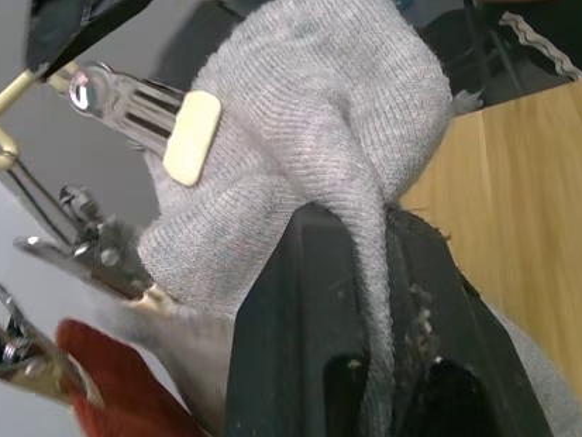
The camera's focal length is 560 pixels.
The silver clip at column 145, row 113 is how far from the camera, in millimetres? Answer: approximately 126mm
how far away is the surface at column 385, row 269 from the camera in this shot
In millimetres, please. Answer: approximately 78mm
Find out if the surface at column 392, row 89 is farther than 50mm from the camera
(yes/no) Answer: yes
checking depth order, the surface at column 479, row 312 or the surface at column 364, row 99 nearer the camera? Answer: the surface at column 479, row 312
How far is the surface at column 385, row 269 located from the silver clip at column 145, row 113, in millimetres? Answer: approximately 73mm
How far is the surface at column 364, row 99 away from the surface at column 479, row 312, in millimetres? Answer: approximately 46mm
